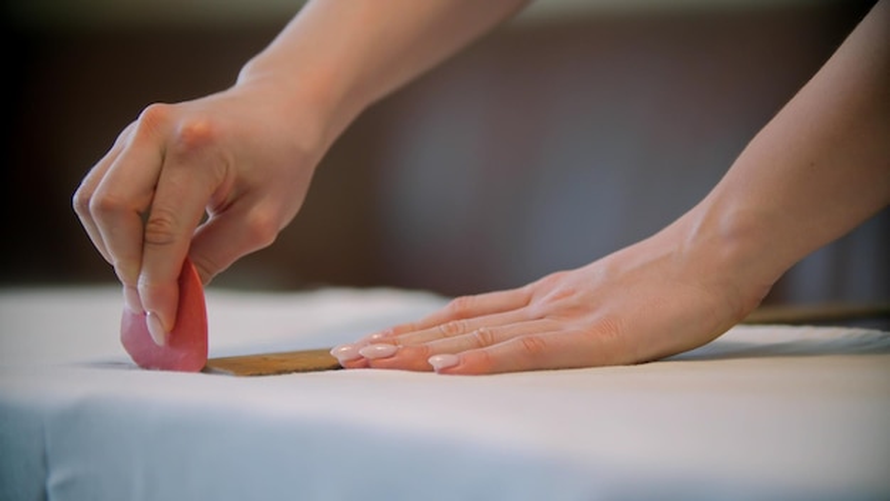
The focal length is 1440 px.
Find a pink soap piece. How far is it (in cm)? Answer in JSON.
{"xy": [179, 338], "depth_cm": 57.6}
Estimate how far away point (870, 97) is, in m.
0.557
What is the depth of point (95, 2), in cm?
77.1
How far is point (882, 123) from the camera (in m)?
0.558
